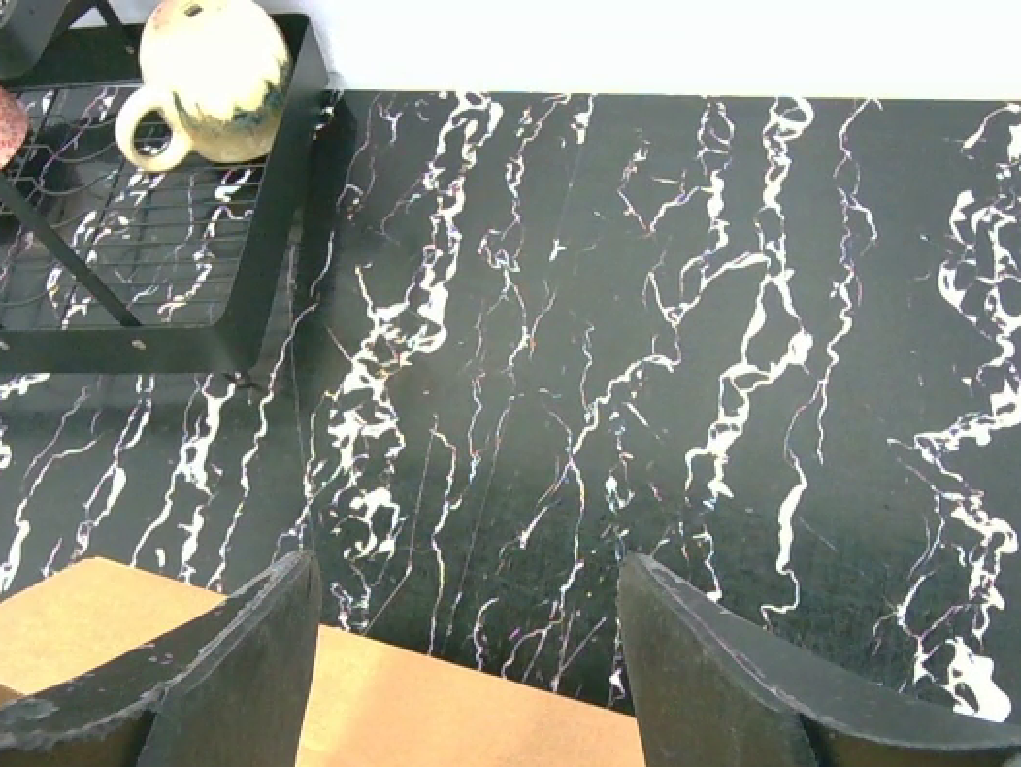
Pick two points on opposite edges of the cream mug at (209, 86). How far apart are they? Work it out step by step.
Physical span: about 9.5 cm
Edges: (142, 86), (288, 86)
Apparent span = 288 - 142 = 146 px
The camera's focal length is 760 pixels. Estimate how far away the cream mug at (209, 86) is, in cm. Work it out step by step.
Distance = focal length * physical span / apparent span = 760 * 9.5 / 146 = 49.5 cm
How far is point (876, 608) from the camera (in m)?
0.367
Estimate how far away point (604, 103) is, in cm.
51.7
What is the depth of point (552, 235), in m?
0.488
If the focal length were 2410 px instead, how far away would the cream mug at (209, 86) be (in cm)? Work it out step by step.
Distance = focal length * physical span / apparent span = 2410 * 9.5 / 146 = 156.8 cm
